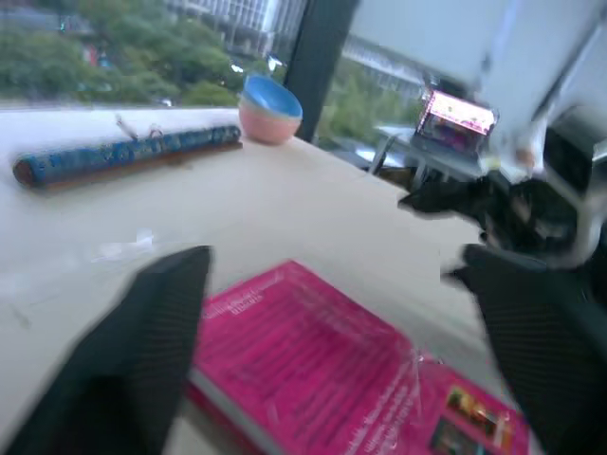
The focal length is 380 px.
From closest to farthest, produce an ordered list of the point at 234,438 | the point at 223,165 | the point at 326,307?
the point at 234,438 < the point at 326,307 < the point at 223,165

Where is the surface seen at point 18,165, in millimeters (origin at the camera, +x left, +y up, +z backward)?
(261, 58, -338)

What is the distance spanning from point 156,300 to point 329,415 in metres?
0.173

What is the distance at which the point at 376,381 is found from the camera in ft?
0.804

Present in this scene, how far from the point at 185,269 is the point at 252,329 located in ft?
0.586

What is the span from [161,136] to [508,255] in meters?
0.453

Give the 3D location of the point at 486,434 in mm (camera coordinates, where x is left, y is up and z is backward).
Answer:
(-114, -129, -231)

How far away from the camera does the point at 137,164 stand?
436 millimetres

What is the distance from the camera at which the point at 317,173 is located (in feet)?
2.052

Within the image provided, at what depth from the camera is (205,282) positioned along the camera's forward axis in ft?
0.321

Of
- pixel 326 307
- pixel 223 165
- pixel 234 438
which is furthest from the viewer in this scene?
pixel 223 165

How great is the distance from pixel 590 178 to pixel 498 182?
0.234 feet

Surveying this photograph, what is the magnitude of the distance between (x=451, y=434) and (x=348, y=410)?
0.217 feet

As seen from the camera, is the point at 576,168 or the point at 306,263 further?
the point at 306,263

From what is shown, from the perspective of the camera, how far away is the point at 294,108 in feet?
2.346

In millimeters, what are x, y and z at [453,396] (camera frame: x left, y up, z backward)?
(-102, -115, -252)

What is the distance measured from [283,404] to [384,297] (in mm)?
181

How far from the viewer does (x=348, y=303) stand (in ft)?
1.019

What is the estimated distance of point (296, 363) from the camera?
23.7 centimetres

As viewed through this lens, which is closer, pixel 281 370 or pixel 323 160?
pixel 281 370

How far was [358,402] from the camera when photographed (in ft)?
0.736

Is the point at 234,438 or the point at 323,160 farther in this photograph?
the point at 323,160

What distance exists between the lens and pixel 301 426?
7.75 inches
